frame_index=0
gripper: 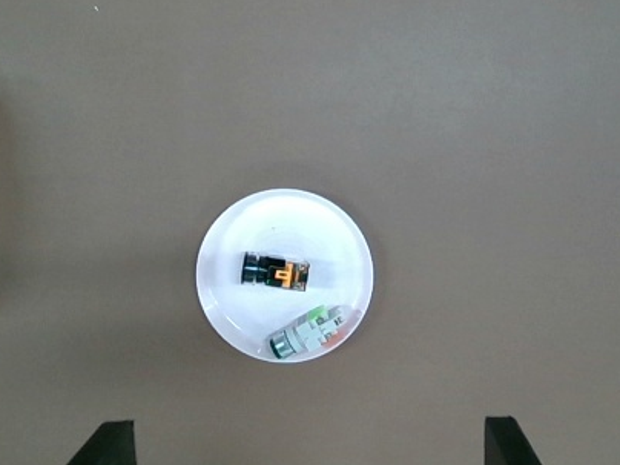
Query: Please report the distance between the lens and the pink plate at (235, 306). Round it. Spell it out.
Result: twenty-five inches
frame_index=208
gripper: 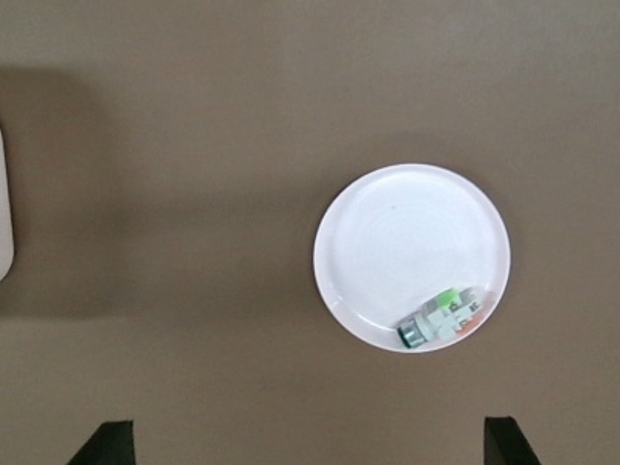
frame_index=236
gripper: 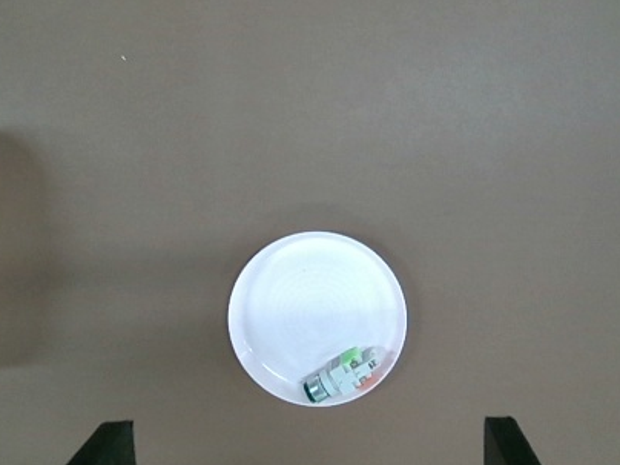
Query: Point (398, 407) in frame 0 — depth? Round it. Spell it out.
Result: twenty-six inches
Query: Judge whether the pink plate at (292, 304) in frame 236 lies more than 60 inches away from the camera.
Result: no
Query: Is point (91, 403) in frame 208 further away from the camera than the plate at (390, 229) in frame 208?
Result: yes
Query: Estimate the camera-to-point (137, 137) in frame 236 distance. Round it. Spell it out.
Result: twenty-five inches
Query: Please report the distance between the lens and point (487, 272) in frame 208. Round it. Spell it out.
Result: twenty-two inches
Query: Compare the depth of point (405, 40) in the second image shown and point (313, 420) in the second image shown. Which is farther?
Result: point (313, 420) in the second image shown
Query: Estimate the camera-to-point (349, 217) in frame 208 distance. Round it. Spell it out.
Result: twenty-three inches
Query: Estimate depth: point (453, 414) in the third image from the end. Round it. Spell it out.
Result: twenty-six inches
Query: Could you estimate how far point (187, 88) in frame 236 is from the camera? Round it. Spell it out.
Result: twenty-four inches
